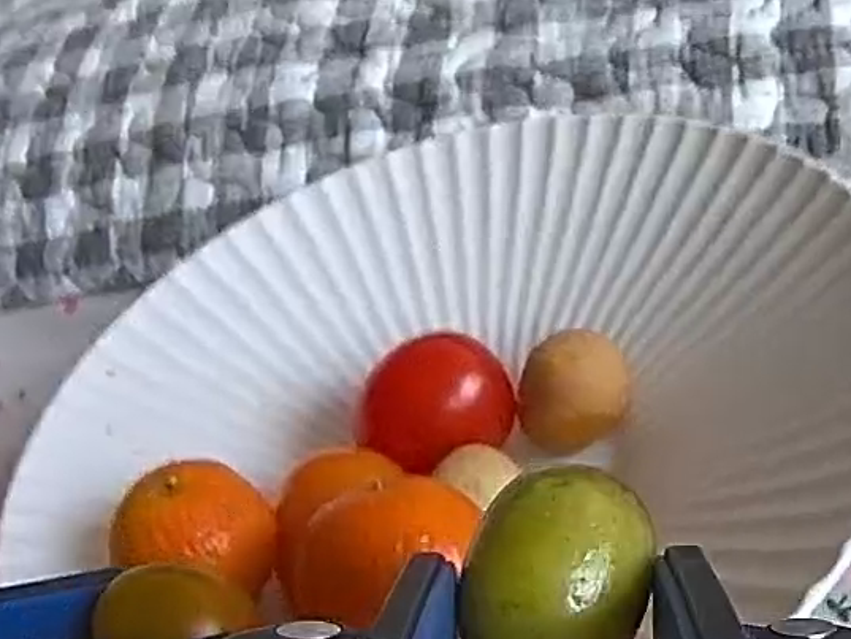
Next: the green fruit located at x=561, y=560 or the red tomato, which is closer to the camera? Reply in plain English.
Of the two, the green fruit located at x=561, y=560 and the red tomato, the one nearest the camera is the green fruit.
How far is the white ribbed bowl located at x=756, y=295 away from the green fruit located at x=561, y=560 in m? A rough figure will do. Reply in plain English.
The white ribbed bowl located at x=756, y=295 and the green fruit located at x=561, y=560 sit about 0.15 m from each other.
Give your best guess for how wide the red tomato is. Give it in m. A rough figure will do. Reply in plain English.
Measured across, the red tomato comes to 0.04 m.
